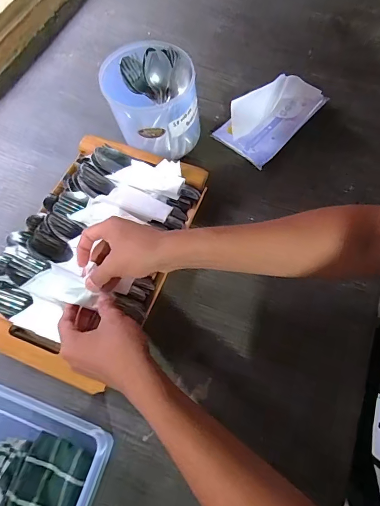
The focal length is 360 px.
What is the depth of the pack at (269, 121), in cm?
63.0
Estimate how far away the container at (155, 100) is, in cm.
59.8
